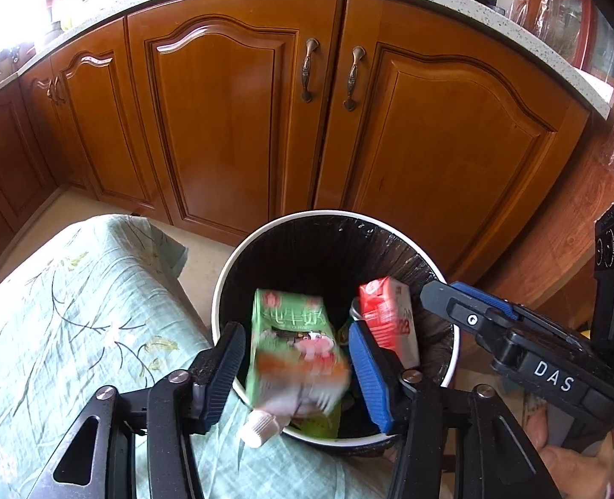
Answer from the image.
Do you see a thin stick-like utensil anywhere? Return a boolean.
False

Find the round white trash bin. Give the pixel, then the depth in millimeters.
column 224, row 279, 186mm

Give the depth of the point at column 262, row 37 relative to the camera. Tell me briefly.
315mm from the camera.

